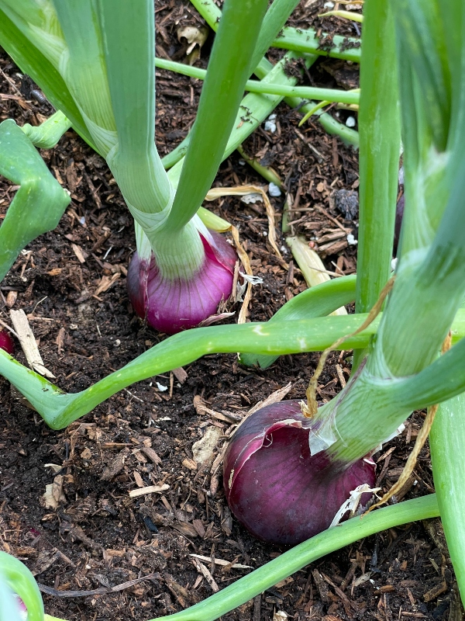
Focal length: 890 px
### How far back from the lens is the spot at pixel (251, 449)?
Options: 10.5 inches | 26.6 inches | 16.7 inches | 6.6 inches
16.7 inches

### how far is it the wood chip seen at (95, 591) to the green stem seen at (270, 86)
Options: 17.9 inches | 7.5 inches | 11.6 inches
11.6 inches

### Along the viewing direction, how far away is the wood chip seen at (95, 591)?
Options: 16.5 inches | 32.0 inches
16.5 inches

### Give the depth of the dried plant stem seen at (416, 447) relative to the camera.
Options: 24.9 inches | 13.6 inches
13.6 inches

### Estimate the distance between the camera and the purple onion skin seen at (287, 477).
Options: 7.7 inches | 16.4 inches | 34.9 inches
16.4 inches

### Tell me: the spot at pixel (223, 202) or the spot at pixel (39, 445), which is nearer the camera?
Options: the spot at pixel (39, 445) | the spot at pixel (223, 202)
the spot at pixel (39, 445)

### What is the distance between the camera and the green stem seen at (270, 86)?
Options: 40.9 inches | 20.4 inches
20.4 inches

